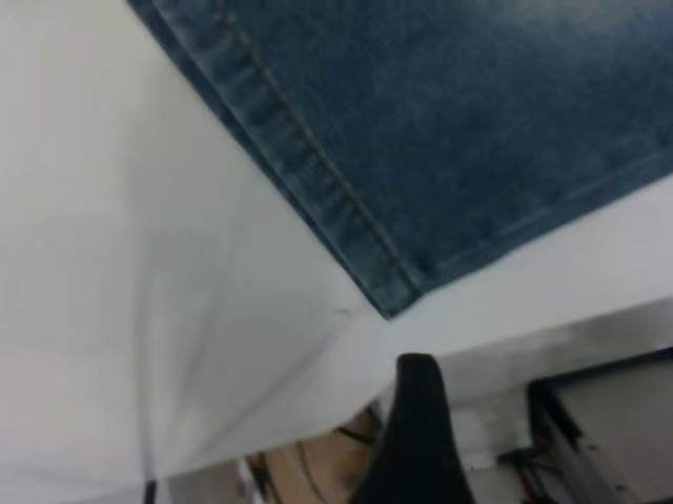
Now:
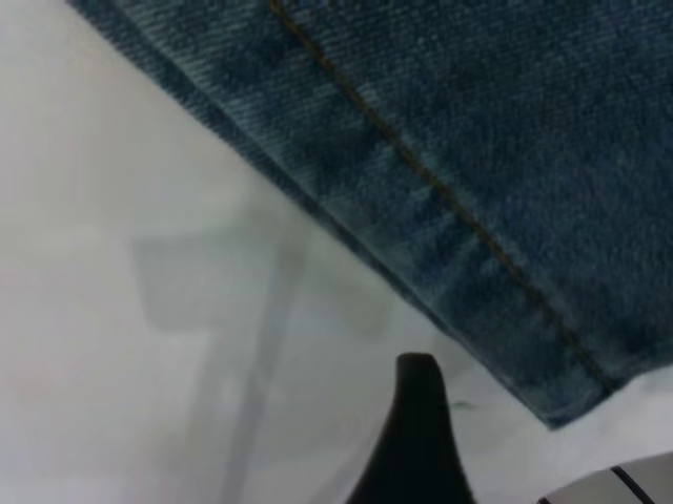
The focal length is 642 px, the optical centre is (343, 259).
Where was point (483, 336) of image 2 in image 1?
[353, 258]
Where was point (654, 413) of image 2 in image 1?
[438, 316]
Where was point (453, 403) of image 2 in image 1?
[338, 306]
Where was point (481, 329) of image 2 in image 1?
[353, 253]
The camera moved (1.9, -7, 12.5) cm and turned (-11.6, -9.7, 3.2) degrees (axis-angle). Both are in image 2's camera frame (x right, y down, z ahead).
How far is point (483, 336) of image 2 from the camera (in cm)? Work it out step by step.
Same point in image 1: (353, 258)
Lens distortion: small
Without the rotation = (353, 258) rotated by (11.6, 9.7, -3.2) degrees = (461, 121)
Shift in y = 121 - 336 = -215 px
Pixels from centre = 121 - 259 = -138 px
Depth = (focal length * move down - pixels from centre * move ahead) / shift = (642 * (-7) - (-138) * 12.5) / (-215) = (-4494 - (-1725)) / (-215) = -2769 / (-215) = 12.9 cm
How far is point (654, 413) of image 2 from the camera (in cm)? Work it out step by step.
Same point in image 1: (438, 316)
Lens distortion: small
Without the rotation = (438, 316) rotated by (11.6, 9.7, -3.2) degrees = (553, 176)
Shift in y = 176 - 413 = -237 px
Pixels from centre = 176 - 259 = -83 px
Depth = (focal length * move down - pixels from centre * move ahead) / shift = (642 * (-7) - (-83) * 12.5) / (-237) = (-4494 - (-1037.5)) / (-237) = -3456.5 / (-237) = 14.6 cm
